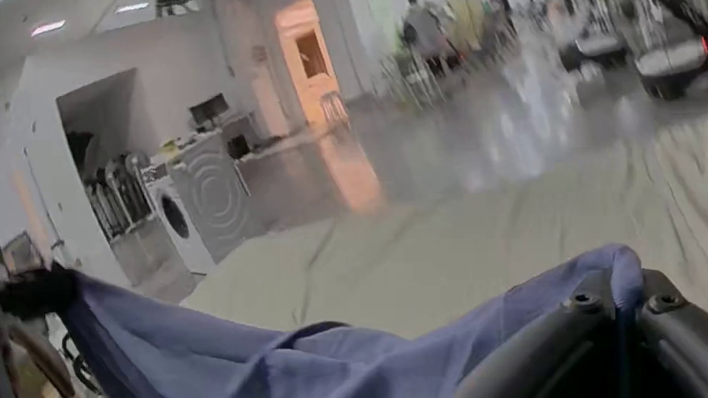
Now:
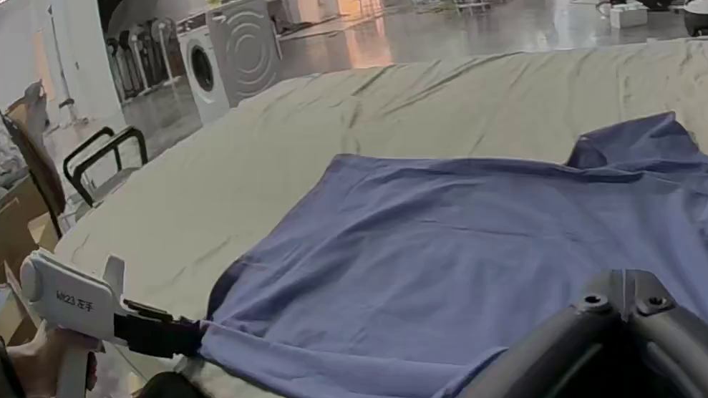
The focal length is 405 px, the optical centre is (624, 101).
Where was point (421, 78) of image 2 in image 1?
[364, 244]
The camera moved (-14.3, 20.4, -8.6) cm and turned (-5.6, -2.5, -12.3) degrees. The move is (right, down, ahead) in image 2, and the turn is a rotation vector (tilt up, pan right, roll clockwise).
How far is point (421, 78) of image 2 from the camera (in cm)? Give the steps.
Same point in image 1: (364, 244)
Lens distortion: too large to triangulate
Depth by eye ≈ 104.2 cm
